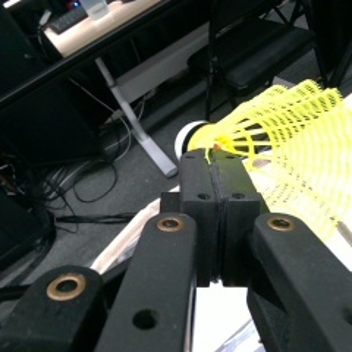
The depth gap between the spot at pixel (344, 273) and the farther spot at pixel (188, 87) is 200.3 centimetres.
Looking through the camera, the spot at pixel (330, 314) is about 5.0 centimetres away.
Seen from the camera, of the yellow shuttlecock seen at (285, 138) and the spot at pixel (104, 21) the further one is the spot at pixel (104, 21).
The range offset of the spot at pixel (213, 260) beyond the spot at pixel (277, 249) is 2.4 centimetres.
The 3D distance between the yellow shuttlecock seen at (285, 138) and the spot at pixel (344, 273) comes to 12.0 centimetres.
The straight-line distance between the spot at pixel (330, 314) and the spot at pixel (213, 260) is 4.3 centimetres.
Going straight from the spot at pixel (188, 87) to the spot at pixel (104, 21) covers 101.0 centimetres.
